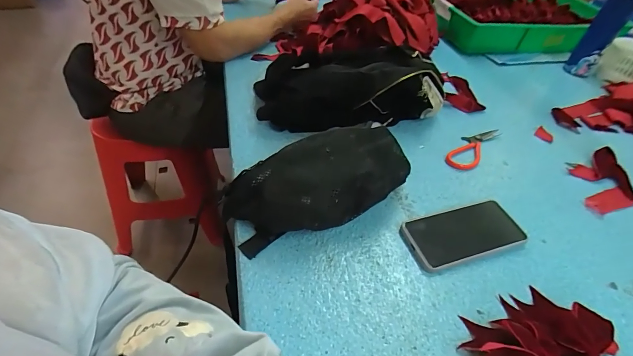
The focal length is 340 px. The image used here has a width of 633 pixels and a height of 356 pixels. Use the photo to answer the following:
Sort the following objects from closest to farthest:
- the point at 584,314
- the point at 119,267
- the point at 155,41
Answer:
1. the point at 119,267
2. the point at 584,314
3. the point at 155,41

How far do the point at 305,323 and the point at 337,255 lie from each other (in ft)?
0.31

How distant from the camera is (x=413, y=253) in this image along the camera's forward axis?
440mm

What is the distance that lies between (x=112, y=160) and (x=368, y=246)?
79.4 cm

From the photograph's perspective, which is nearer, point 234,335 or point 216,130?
point 234,335

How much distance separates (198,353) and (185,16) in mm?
591

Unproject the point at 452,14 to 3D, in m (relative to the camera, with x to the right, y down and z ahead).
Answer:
(0.356, -0.426, 0.881)

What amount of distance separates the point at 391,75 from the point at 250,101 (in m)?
0.27

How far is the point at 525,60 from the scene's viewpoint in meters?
0.89

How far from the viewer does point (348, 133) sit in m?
0.48

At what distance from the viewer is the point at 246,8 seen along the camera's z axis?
0.97 meters

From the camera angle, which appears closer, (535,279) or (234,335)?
(234,335)

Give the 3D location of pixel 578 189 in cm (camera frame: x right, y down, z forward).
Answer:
(43.3, 1.9, 55.7)

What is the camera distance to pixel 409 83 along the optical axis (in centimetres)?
57.0

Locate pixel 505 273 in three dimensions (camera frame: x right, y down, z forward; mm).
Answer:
(241, 122, 431)

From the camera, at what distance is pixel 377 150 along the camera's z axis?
1.593 feet

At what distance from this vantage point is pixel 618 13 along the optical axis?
737 millimetres

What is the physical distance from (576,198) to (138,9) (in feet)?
2.76

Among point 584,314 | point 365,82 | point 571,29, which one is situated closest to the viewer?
point 584,314

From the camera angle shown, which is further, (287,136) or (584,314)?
(287,136)

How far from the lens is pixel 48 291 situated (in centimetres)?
23.4

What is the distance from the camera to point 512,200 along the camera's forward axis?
1.723 feet

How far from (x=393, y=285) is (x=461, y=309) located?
0.262 feet
